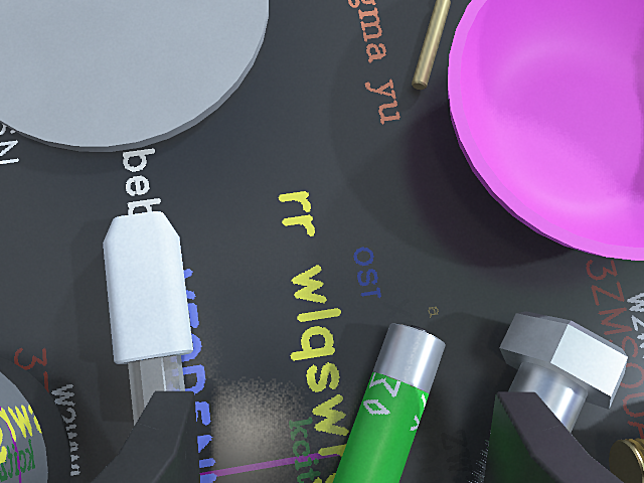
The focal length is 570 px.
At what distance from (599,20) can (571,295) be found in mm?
78

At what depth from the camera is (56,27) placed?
6.24 inches

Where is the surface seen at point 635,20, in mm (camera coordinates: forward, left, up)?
(163, -87, 61)

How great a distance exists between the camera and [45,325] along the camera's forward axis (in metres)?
0.14

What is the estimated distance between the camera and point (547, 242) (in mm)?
160

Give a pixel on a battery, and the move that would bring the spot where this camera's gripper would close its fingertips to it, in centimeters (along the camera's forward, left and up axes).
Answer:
[391,407], offset (1.4, -1.2, 0.3)

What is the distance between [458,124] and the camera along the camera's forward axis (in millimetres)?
137

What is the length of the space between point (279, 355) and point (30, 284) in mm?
68

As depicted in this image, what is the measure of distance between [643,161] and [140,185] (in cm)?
13.9

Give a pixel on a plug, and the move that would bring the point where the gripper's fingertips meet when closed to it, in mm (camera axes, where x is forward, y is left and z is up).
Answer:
[147, 304], offset (17, 46, 26)

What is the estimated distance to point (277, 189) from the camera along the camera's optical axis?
157mm

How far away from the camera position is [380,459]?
13.0 cm

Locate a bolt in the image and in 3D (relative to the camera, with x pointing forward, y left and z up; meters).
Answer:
[560,365], at (0.127, -0.052, -0.027)

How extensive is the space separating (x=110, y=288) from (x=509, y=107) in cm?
11.8

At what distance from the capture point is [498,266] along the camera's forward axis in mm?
157

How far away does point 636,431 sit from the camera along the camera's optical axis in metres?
0.15

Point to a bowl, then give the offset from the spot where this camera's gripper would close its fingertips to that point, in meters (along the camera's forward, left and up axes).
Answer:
[596,119], offset (0.045, -0.072, 0.075)

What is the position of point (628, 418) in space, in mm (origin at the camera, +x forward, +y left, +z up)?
(151, -78, -45)
